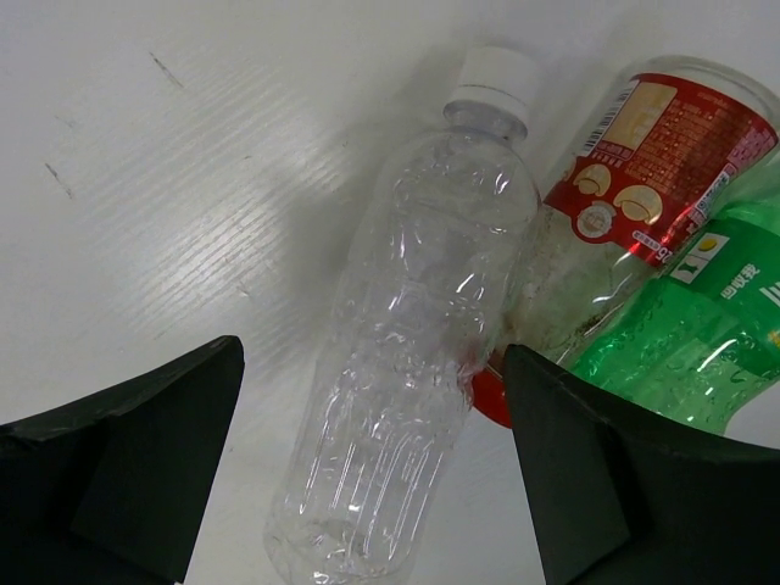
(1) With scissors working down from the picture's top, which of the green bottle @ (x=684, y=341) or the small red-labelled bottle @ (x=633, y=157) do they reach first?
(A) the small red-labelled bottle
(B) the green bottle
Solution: (A) the small red-labelled bottle
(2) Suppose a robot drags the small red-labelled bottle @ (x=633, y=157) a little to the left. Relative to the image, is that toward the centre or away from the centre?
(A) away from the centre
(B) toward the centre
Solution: (B) toward the centre
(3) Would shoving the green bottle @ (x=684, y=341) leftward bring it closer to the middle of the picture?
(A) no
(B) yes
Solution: (B) yes
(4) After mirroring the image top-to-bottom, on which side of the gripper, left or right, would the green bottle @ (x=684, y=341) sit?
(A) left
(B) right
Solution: (B) right
